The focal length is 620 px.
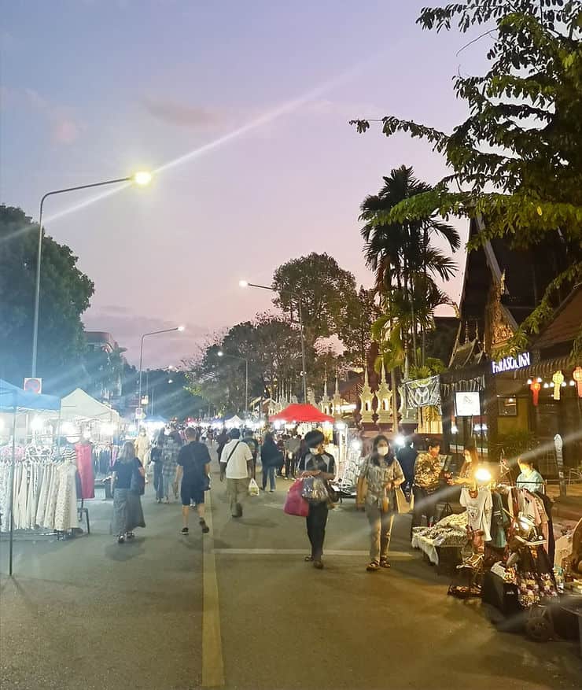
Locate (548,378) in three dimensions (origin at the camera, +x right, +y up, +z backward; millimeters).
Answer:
(6444, -826, -15547)

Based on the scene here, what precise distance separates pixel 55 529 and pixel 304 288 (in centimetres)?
3154

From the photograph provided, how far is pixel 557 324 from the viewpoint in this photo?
480 inches

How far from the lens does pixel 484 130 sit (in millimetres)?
7727

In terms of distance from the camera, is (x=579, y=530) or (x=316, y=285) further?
(x=316, y=285)

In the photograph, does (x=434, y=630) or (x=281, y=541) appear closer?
(x=434, y=630)

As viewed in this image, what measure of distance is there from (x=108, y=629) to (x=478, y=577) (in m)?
4.16

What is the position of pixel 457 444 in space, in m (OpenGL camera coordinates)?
(6.74, -4.05, -25.19)

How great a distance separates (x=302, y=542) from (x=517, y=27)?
815 centimetres

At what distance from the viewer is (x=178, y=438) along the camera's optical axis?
55.0 feet

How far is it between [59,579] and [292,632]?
346 cm

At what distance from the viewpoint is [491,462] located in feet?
54.6

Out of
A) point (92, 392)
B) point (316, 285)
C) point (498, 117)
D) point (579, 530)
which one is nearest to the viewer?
point (579, 530)

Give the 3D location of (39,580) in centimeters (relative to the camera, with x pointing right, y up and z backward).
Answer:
(-309, -289, -765)

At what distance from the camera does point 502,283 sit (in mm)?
18531

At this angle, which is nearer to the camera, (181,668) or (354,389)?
(181,668)

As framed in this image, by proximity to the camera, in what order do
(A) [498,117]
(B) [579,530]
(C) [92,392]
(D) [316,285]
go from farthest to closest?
(C) [92,392] → (D) [316,285] → (A) [498,117] → (B) [579,530]

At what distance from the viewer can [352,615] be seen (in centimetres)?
637

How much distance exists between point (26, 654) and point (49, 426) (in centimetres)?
2169

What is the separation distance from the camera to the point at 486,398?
16469 mm

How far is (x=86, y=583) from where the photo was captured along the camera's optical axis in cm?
749

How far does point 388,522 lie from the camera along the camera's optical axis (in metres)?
8.74

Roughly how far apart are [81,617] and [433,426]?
1843 centimetres
